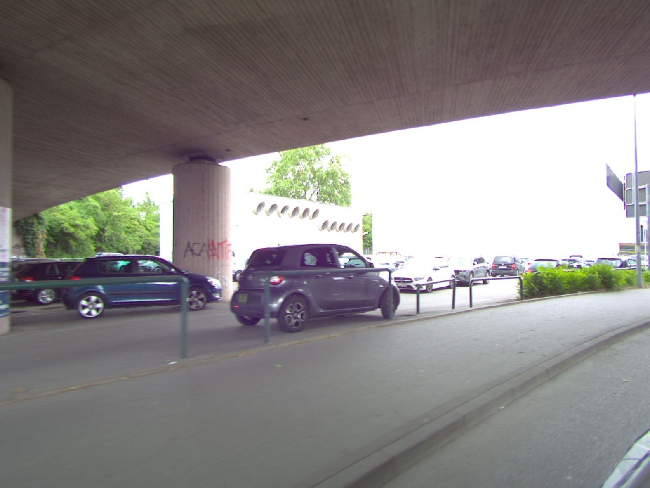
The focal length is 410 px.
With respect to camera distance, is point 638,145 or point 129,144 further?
point 638,145

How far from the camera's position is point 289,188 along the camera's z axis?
2225 inches

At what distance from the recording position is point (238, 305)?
7.56m

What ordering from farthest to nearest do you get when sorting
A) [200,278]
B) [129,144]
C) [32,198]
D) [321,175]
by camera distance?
1. [321,175]
2. [32,198]
3. [129,144]
4. [200,278]

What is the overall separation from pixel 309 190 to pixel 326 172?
11.6 ft

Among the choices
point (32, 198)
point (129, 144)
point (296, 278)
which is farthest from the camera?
point (32, 198)

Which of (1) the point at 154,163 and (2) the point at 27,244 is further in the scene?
(2) the point at 27,244

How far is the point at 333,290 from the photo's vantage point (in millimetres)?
7523

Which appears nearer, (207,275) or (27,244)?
(207,275)

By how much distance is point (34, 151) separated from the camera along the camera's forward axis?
12869 millimetres

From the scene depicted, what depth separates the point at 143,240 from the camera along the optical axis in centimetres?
5750

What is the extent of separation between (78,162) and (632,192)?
2355cm

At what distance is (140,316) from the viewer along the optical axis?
9.51m

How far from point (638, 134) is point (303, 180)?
50675 millimetres

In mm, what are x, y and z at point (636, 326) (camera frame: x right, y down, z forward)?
(5588, 1428, 7496)

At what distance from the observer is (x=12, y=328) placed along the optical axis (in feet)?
26.7

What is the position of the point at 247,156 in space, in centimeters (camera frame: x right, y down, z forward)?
(-276, -300, 1448)

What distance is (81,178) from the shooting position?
16.5 metres

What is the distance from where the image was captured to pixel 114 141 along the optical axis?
12299 mm

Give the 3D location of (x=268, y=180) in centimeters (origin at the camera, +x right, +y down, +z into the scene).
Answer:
(-857, -922, 6162)

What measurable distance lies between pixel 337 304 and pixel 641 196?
728 inches

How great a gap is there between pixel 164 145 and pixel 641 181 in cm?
2048

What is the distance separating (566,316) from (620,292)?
22.7 ft
